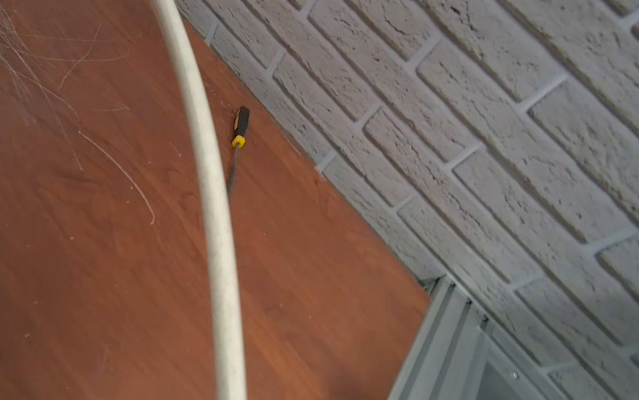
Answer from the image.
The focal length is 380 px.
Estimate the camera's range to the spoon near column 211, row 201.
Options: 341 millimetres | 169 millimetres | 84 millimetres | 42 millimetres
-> 84 millimetres
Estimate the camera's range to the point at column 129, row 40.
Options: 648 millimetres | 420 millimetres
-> 420 millimetres
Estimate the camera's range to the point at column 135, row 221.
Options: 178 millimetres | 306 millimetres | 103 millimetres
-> 306 millimetres
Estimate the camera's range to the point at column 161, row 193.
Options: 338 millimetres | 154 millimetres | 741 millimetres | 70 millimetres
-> 338 millimetres
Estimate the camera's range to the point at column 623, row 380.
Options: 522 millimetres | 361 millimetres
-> 522 millimetres
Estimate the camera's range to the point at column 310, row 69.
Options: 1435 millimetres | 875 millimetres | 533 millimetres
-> 533 millimetres
